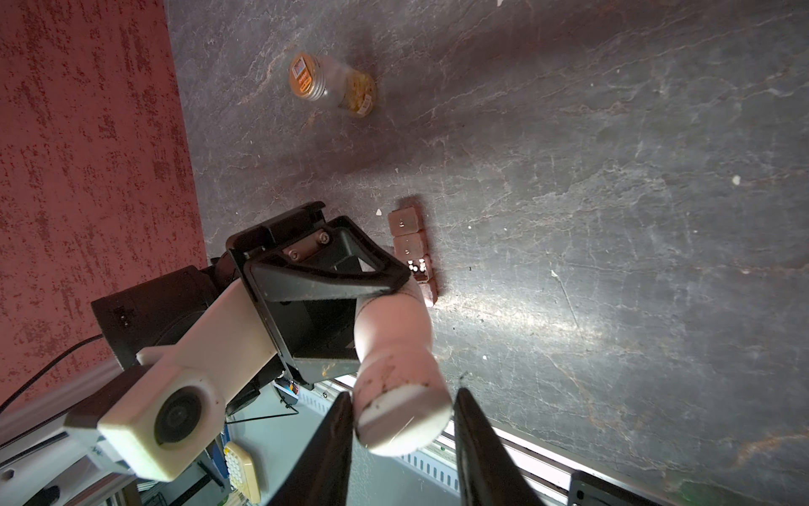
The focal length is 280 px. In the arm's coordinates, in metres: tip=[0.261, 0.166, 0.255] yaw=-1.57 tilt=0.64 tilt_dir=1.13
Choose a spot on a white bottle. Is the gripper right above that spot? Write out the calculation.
White bottle: at (403, 401)
Where the gripper would land: (396, 408)
Offset right in the image ≈ 0.006 m
Offset up in the image ≈ 0.008 m
Image right, in the arm's axes = (cos(yaw), sin(yaw)) = (cos(-1.57), sin(-1.57)) = (0.001, -1.000)
Image up, in the arm's axes = (-sin(yaw), cos(yaw)) = (1.000, 0.001)
Move = offset right × image right + offset up × image up = 0.006 × (0.001, -1.000) + 0.008 × (1.000, 0.001) = (0.008, -0.006) m
New position = tip + move = (0.261, 0.166) + (0.008, -0.006) = (0.269, 0.160) m
Distance to move = √(0.008² + (-0.006)²) = 0.010 m
Lined up (within 0.02 m)? 0.010 < 0.02, so yes
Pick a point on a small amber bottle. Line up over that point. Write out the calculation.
Small amber bottle: at (324, 81)
Where the gripper would land: (396, 408)
Offset right in the image ≈ -0.189 m
Offset up in the image ≈ 0.161 m
Image right, in the arm's axes = (cos(yaw), sin(yaw)) = (cos(-1.57), sin(-1.57)) = (0.001, -1.000)
Image up, in the arm's axes = (-sin(yaw), cos(yaw)) = (1.000, 0.001)
Move = offset right × image right + offset up × image up = -0.189 × (0.001, -1.000) + 0.161 × (1.000, 0.001) = (0.161, 0.189) m
New position = tip + move = (0.261, 0.166) + (0.161, 0.189) = (0.422, 0.355) m
Distance to move = √(0.161² + 0.189²) = 0.248 m
Lined up before moving (within 0.02 m)? 0.248 ≥ 0.02, so no
